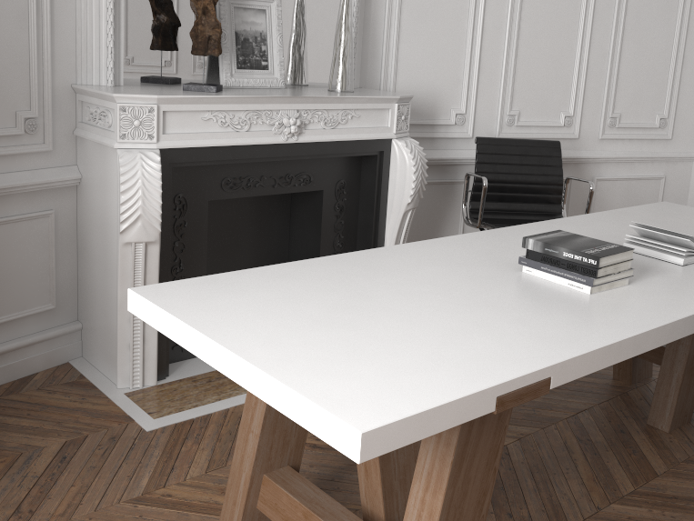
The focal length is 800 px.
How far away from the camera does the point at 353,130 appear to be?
3598 millimetres

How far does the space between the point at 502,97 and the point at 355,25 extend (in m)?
1.05

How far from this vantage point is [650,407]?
3.14m

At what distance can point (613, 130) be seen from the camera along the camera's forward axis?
16.0 ft

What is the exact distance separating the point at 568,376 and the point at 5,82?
2.29 metres

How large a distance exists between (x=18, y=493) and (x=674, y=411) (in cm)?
230

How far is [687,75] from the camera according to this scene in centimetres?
499

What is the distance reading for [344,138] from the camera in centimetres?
356

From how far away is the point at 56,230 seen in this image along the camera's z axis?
3271 millimetres

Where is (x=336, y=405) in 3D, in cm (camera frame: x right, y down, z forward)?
(-2, 26, 147)

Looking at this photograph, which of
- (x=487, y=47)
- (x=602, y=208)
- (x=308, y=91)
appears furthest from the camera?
(x=602, y=208)

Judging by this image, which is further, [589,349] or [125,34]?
[125,34]

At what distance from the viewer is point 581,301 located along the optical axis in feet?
7.03

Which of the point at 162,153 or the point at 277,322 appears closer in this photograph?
the point at 277,322

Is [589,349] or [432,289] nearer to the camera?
[589,349]

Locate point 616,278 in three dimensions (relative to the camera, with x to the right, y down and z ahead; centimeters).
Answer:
(77, 5, 227)

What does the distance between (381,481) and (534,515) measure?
2.31 ft

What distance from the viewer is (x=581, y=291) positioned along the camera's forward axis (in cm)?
222

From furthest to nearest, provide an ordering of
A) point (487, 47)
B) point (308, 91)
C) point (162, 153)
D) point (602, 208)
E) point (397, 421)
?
1. point (602, 208)
2. point (487, 47)
3. point (308, 91)
4. point (162, 153)
5. point (397, 421)

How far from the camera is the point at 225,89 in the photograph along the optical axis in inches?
135

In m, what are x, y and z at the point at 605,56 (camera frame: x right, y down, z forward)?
(1.55, -1.22, 4.69)

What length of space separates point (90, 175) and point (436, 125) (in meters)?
1.94

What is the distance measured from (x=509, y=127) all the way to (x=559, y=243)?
237cm
